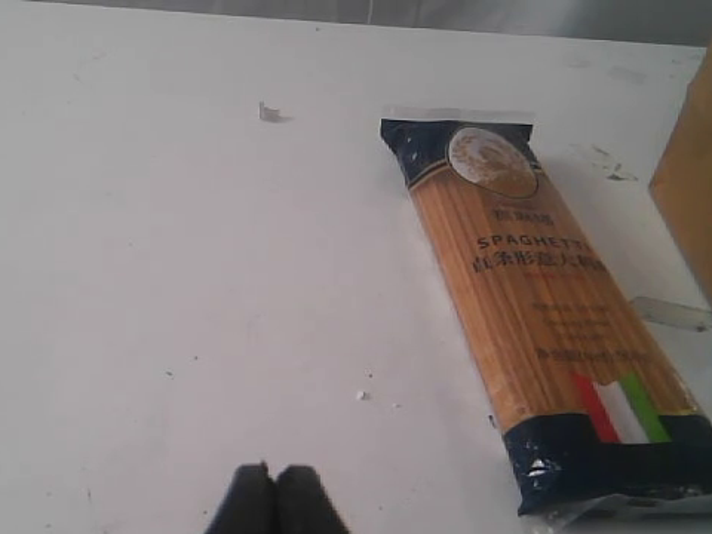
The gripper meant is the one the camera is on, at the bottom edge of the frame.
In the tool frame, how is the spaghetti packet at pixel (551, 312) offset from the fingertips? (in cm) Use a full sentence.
The hand-frame displacement from the fingertips to the spaghetti packet at pixel (551, 312) is 13.8 cm right, 4.9 cm down and 23.7 cm forward.
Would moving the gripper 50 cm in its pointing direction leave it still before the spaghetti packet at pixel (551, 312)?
Nope.
